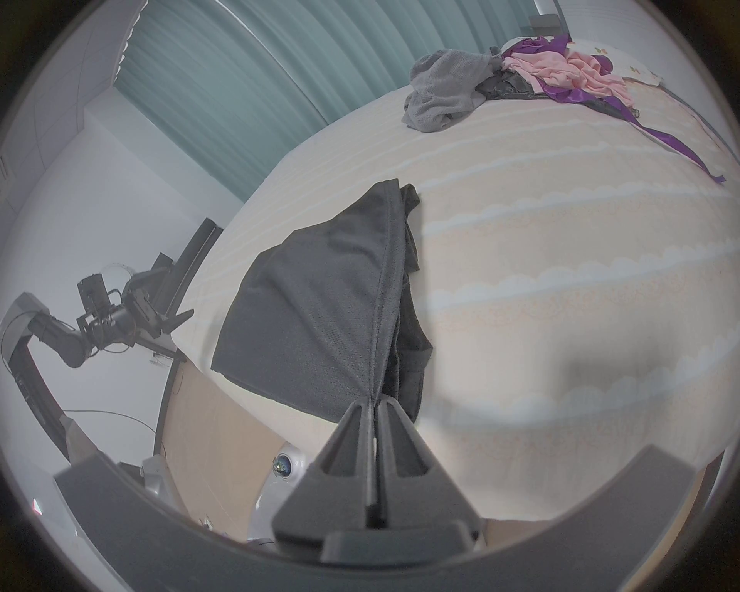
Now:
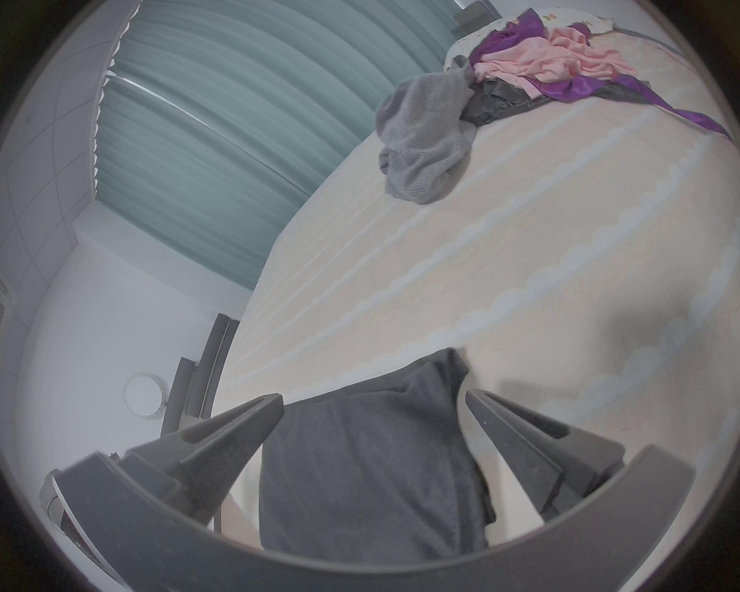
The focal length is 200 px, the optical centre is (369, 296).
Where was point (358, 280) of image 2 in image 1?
[361, 170]
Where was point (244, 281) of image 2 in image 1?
[239, 193]
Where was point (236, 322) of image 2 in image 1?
[220, 229]
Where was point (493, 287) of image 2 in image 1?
[447, 169]
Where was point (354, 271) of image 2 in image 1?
[360, 165]
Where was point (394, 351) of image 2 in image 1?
hidden
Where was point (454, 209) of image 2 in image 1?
[443, 137]
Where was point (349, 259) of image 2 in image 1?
[358, 160]
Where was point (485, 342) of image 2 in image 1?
[432, 189]
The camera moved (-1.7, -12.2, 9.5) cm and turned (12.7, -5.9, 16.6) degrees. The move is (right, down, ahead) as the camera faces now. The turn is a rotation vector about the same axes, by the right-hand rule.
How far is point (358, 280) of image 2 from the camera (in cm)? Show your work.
Same point in image 1: (361, 170)
Lens distortion: too large to triangulate
Depth by eye ≈ 27.0 cm
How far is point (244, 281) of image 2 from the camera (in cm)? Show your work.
Same point in image 1: (239, 193)
Lens distortion: too large to triangulate
Depth by eye ≈ 225.1 cm
